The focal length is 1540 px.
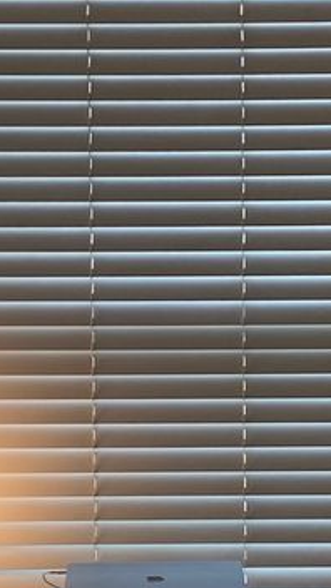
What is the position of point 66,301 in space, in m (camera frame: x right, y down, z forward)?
(-0.18, 0.01, 2.77)

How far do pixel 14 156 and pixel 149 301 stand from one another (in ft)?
1.16

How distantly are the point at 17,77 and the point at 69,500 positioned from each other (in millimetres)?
760

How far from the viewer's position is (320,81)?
2772 mm

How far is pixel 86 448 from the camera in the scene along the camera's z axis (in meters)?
2.76

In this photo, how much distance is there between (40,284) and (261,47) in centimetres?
57

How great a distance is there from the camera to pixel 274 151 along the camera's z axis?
277 centimetres

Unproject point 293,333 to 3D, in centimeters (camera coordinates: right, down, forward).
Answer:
(23, 7, 277)

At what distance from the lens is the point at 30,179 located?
278 cm

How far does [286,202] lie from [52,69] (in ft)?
1.57

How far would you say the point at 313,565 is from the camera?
2.75 meters

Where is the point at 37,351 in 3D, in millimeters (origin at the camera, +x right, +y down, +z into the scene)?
(-229, 103, 2766)

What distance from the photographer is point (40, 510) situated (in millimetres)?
2754

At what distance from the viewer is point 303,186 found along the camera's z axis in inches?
109

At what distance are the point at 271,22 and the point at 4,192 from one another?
559 mm

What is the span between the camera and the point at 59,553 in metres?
2.75

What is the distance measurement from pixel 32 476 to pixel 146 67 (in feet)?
2.48

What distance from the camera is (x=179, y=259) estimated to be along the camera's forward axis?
2.77 m
